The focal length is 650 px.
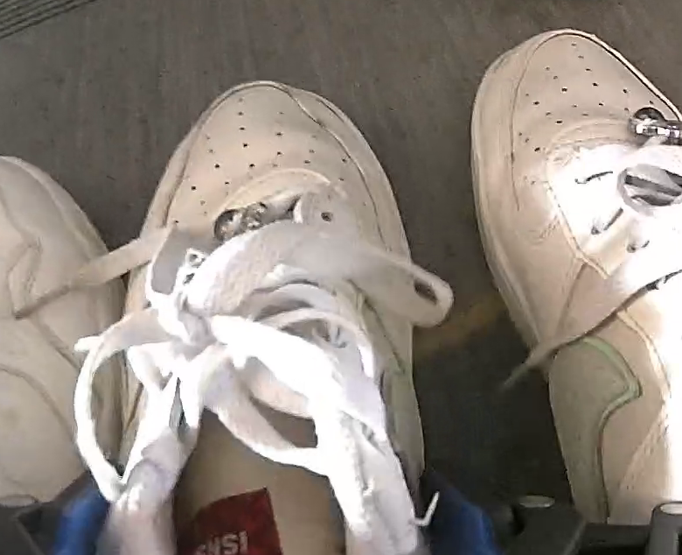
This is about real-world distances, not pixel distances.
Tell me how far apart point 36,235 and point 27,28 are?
0.772ft

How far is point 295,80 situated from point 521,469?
202mm

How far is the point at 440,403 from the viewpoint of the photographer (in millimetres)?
224

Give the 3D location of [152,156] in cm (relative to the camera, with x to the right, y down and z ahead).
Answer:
(-8.8, -5.8, 29.6)

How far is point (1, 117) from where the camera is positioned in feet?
1.096

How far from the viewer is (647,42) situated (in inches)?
11.25

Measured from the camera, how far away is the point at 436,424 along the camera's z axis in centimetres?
22.1

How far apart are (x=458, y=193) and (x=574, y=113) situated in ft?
0.235

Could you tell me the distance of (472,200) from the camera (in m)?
0.258

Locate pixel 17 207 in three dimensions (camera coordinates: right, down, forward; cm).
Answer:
(-12.0, -2.8, 22.2)

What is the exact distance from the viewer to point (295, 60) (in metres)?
0.310

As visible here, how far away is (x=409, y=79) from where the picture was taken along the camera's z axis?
0.293m

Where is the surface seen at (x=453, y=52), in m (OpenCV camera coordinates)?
(0.055, -0.107, 0.297)

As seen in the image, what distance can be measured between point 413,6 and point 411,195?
11.9cm

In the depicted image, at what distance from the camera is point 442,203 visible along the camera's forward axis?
0.852ft

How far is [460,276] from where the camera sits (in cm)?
24.4
